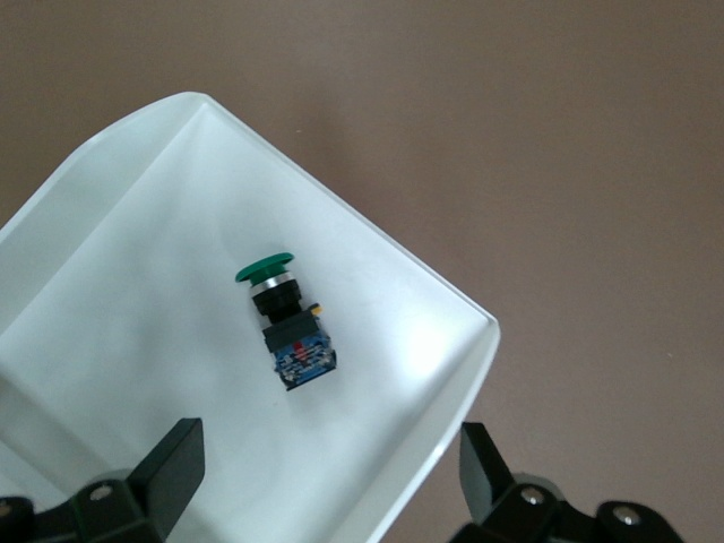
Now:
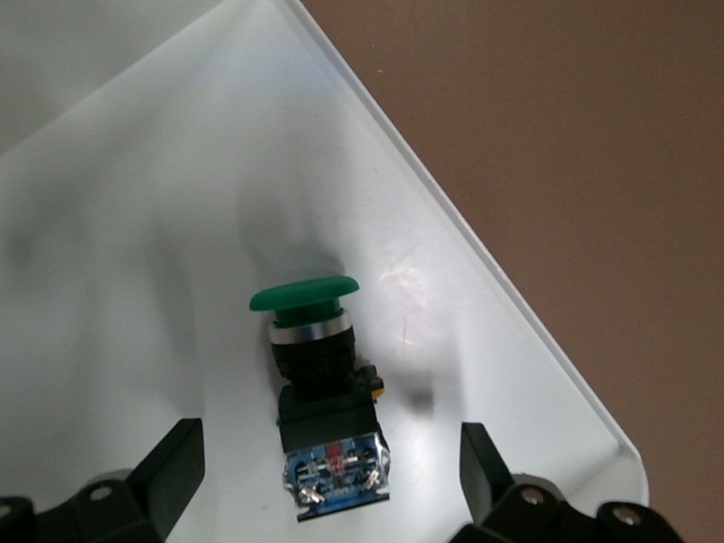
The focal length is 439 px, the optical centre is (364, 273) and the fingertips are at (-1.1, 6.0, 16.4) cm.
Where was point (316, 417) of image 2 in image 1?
[283, 330]
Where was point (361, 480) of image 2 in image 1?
[317, 360]
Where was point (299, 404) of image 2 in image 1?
[272, 325]
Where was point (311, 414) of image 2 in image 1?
[280, 329]
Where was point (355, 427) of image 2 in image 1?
[307, 330]
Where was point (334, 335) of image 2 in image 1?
[283, 283]
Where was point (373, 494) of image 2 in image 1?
[326, 367]
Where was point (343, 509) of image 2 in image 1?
[310, 379]
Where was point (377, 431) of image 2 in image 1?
[321, 330]
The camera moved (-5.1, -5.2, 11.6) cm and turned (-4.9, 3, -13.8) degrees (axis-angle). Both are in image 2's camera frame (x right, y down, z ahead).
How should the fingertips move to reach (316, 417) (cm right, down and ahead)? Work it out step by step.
In image 1: (283, 330)
Lens distortion: small
Without the rotation = (283, 330) rotated by (4.9, -3, 13.8) degrees = (253, 269)
Disparity in y = 269 - 417 = -148 px
Pixels from centre = 269 - 273 = -4 px
Depth = (focal length * move down - pixels from centre * move ahead) / disparity = (439 * (-5.2) - (-4) * 11.6) / (-148) = (-2282.8 - (-46.4)) / (-148) = -2236.4 / (-148) = 15.1 cm
Right of the camera = (x - centre x) * depth / focal length = (316 - 364) * 15.1 / 439 = -1.7 cm
Down from the camera = (y - centre y) * depth / focal length = (417 - 273) * 15.1 / 439 = 5.0 cm
Offset = (right, down, depth) - fingertips = (-1.7, 5.0, 15.1) - (-1.1, 6.0, 16.4) = (-0.6, -1.0, -1.3) cm
Between the fingers? maybe
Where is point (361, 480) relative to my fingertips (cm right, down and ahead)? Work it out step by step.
In image 1: (317, 360)
Lens distortion: small
Without the rotation = (317, 360) rotated by (4.9, -3, 13.8) degrees = (280, 306)
Disparity in y = 306 - 480 = -174 px
Pixels from centre = 306 - 273 = 33 px
Depth = (focal length * move down - pixels from centre * move ahead) / disparity = (439 * (-5.2) - 33 * 11.6) / (-174) = (-2282.8 - 382.8) / (-174) = -2665.6 / (-174) = 15.3 cm
Right of the camera = (x - centre x) * depth / focal length = (361 - 364) * 15.3 / 439 = -0.1 cm
Down from the camera = (y - centre y) * depth / focal length = (480 - 273) * 15.3 / 439 = 7.2 cm
Offset = (right, down, depth) - fingertips = (-0.1, 7.2, 15.3) - (-1.1, 6.0, 16.4) = (1.0, 1.2, -1.1) cm
Between the fingers? maybe
